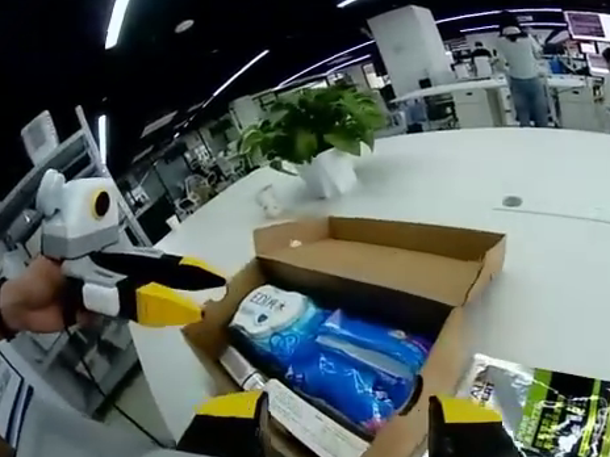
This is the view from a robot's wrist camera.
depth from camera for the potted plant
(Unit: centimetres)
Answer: Roughly 62.3 centimeters.
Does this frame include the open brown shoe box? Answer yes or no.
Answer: Yes.
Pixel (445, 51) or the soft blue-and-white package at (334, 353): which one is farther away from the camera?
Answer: Pixel (445, 51).
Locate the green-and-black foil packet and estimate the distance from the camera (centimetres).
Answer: (544, 419), 11.5 centimeters
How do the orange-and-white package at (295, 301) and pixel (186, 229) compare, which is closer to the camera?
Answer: Not in the image.
